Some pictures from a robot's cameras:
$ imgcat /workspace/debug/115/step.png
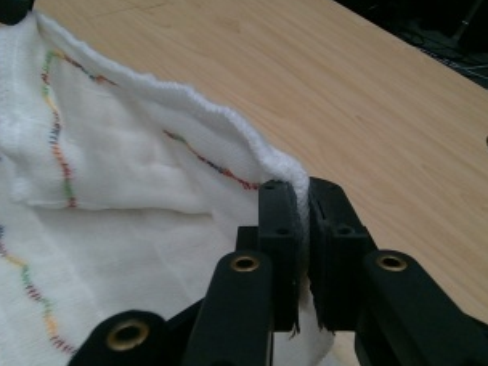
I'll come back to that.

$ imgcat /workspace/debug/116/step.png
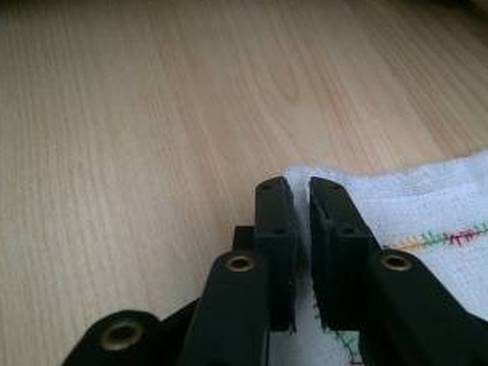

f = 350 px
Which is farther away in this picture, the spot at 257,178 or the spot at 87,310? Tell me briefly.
The more distant is the spot at 257,178.
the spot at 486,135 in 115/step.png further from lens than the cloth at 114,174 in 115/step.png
Yep
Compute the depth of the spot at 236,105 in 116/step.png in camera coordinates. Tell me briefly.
Around 132 millimetres.
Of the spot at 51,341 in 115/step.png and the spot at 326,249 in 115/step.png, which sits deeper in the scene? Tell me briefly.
It would be the spot at 51,341 in 115/step.png.
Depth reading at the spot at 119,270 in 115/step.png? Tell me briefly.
About 212 millimetres from the camera.
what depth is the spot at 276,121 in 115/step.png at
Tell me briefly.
About 311 millimetres.
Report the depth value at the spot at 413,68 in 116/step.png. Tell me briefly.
That's 147 millimetres.
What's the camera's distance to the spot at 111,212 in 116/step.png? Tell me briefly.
112 millimetres, roughly.
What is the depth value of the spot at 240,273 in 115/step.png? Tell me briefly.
About 66 millimetres from the camera.
